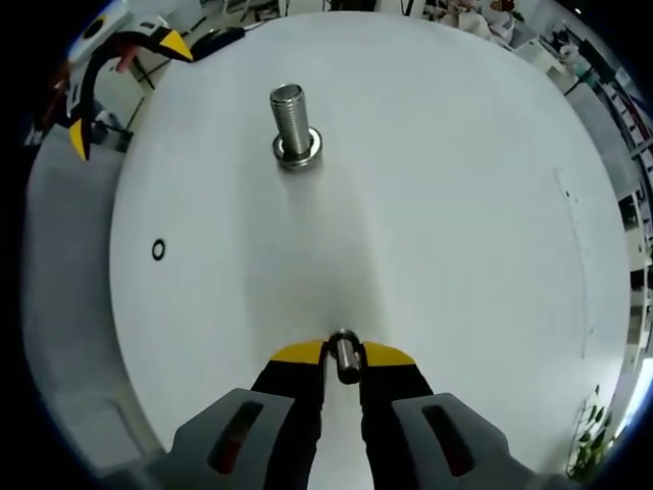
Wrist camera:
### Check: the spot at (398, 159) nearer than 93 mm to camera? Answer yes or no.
no

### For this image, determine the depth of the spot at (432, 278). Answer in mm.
141

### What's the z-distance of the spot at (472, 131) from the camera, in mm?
170

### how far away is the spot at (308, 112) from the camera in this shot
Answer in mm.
168

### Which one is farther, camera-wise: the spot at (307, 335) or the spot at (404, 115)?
spot at (404, 115)

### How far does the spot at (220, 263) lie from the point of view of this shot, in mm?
142

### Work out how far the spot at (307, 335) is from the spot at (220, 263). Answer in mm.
79

